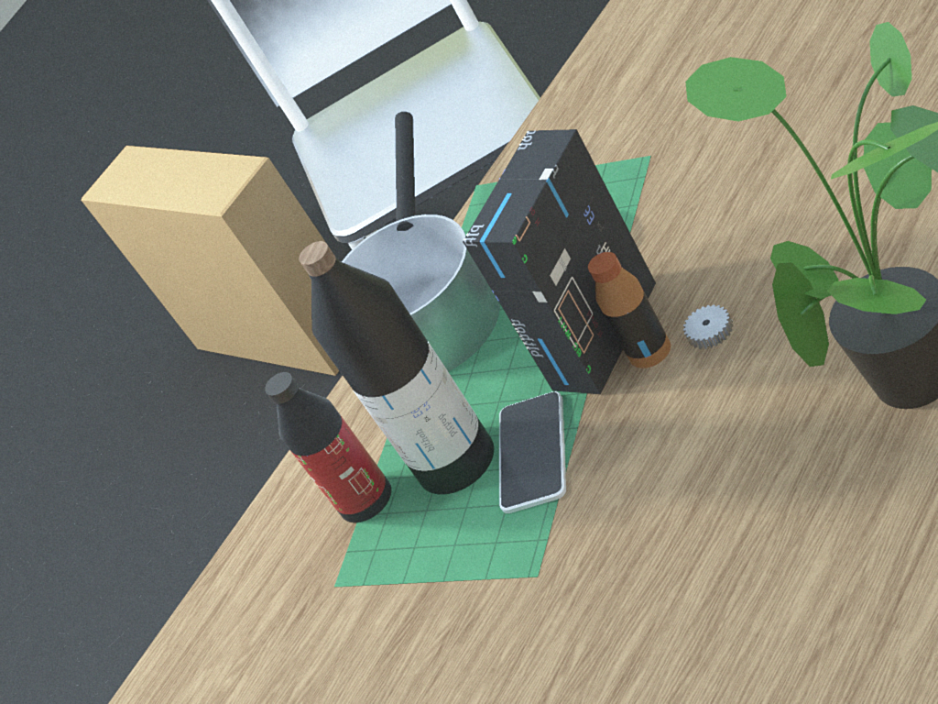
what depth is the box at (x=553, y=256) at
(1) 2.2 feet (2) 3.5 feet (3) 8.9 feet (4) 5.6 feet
(4)
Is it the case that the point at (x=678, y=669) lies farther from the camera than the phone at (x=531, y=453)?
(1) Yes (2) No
(2)
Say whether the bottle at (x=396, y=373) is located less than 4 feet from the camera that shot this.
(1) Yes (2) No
(2)
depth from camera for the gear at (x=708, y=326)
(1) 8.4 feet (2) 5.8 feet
(2)
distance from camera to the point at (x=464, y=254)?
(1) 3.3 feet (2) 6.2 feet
(2)
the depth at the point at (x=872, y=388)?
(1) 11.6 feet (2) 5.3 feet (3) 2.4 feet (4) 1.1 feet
(2)
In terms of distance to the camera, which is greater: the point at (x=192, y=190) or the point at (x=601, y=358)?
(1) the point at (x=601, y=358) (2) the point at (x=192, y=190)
(2)
